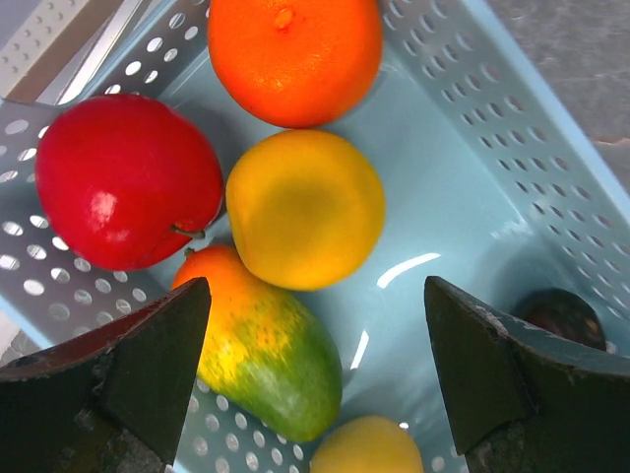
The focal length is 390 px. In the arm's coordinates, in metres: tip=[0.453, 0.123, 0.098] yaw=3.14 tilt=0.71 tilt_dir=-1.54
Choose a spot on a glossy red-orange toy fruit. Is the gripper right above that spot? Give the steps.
Glossy red-orange toy fruit: pixel (128, 172)
Where the gripper would land: (316, 272)
Error right in the image ≈ -0.073 m
Error up in the image ≈ 0.044 m
Image right, in the arm's axes = (cos(yaw), sin(yaw)) = (cos(3.14), sin(3.14)) = (-1.000, 0.002)
Image up, in the arm's axes = (-sin(yaw), cos(yaw)) = (-0.002, -1.000)
Move = error right × image right + error up × image up = -0.073 × (-1.000, 0.002) + 0.044 × (-0.002, -1.000) = (0.073, -0.044) m
Target = tip + move = (0.453, 0.123) + (0.073, -0.044) = (0.526, 0.079) m
Distance to move = √(0.073² + (-0.044)²) = 0.085 m
Lined up (within 0.02 m)? 0.085 ≥ 0.02, so no
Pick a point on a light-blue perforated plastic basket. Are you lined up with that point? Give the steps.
Light-blue perforated plastic basket: pixel (506, 206)
Where the gripper would land: (316, 272)
Error right in the image ≈ 0.105 m
Error up in the image ≈ 0.022 m
Image right, in the arm's axes = (cos(yaw), sin(yaw)) = (cos(3.14), sin(3.14)) = (-1.000, 0.002)
Image up, in the arm's axes = (-sin(yaw), cos(yaw)) = (-0.002, -1.000)
Move = error right × image right + error up × image up = 0.105 × (-1.000, 0.002) + 0.022 × (-0.002, -1.000) = (-0.105, -0.022) m
Target = tip + move = (0.453, 0.123) + (-0.105, -0.022) = (0.348, 0.101) m
Distance to move = √((-0.105)² + (-0.022)²) = 0.107 m
Lined up (within 0.02 m)? 0.107 ≥ 0.02, so no
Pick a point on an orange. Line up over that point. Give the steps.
Orange: pixel (298, 61)
Where the gripper would land: (316, 272)
Error right in the image ≈ -0.006 m
Error up in the image ≈ 0.086 m
Image right, in the arm's axes = (cos(yaw), sin(yaw)) = (cos(3.14), sin(3.14)) = (-1.000, 0.002)
Image up, in the arm's axes = (-sin(yaw), cos(yaw)) = (-0.002, -1.000)
Move = error right × image right + error up × image up = -0.006 × (-1.000, 0.002) + 0.086 × (-0.002, -1.000) = (0.006, -0.086) m
Target = tip + move = (0.453, 0.123) + (0.006, -0.086) = (0.459, 0.037) m
Distance to move = √(0.006² + (-0.086)²) = 0.086 m
Lined up before moving (within 0.02 m)? 0.086 ≥ 0.02, so no
